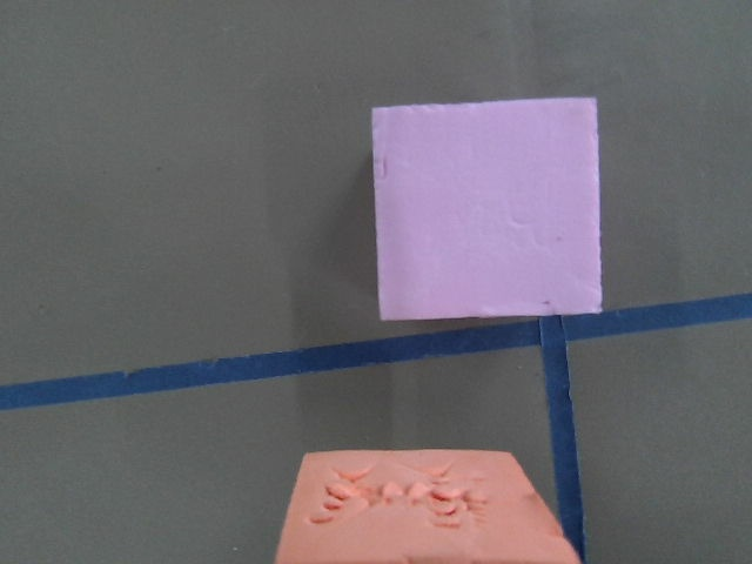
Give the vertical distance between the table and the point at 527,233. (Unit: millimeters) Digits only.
59
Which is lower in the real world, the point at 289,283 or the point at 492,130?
point at 289,283
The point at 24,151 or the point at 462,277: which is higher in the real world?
point at 462,277
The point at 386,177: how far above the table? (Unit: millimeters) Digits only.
59
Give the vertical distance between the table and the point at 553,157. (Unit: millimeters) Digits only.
59
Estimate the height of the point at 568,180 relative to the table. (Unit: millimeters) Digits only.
59
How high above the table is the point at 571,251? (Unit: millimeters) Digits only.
59
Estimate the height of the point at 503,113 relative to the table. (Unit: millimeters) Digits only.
59
